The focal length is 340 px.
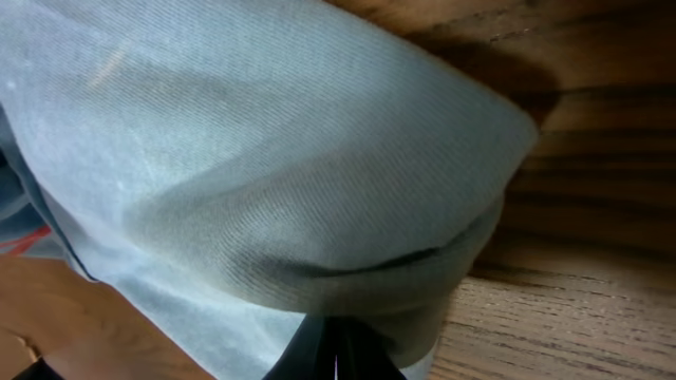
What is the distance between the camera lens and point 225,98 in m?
0.091

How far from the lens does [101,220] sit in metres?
0.138

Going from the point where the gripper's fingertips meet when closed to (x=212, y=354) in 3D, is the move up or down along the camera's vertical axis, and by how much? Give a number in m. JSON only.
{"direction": "down", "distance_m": 0.043}

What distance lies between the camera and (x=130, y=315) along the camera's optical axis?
25.9cm

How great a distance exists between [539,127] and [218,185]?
0.270ft

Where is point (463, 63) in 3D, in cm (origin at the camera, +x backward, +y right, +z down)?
(-7.2, 2.7, -2.6)

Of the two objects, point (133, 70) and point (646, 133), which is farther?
point (133, 70)

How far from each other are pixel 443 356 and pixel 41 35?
0.167 metres

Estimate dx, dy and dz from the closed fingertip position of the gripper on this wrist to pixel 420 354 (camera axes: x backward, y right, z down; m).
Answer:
(-0.005, 0.025, 0.014)

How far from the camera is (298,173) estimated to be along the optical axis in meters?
0.083

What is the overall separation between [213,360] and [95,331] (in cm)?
26.0

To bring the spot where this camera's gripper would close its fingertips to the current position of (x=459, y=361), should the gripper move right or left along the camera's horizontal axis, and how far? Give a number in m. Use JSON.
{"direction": "right", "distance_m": 0.038}

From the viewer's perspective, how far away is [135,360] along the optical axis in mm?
301

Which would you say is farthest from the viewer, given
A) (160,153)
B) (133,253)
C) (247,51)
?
(133,253)

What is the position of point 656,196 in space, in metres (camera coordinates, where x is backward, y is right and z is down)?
(-0.064, 0.060, 0.002)

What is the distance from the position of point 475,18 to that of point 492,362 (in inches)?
3.57

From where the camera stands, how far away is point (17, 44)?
0.390 ft

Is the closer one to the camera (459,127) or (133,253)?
(459,127)

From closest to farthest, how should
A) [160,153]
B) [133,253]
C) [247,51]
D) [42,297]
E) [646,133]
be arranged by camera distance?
[646,133] < [247,51] < [160,153] < [133,253] < [42,297]

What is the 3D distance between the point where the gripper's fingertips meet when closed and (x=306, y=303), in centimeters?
1.5

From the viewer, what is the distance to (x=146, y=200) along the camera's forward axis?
0.387 feet

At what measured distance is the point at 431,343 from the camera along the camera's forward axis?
0.102 metres

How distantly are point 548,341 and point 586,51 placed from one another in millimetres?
69

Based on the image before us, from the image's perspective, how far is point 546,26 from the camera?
63mm

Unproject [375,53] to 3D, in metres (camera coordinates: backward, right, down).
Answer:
(-0.071, 0.008, -0.028)

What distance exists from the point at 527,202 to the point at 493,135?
20 mm

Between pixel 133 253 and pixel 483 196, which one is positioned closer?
pixel 483 196
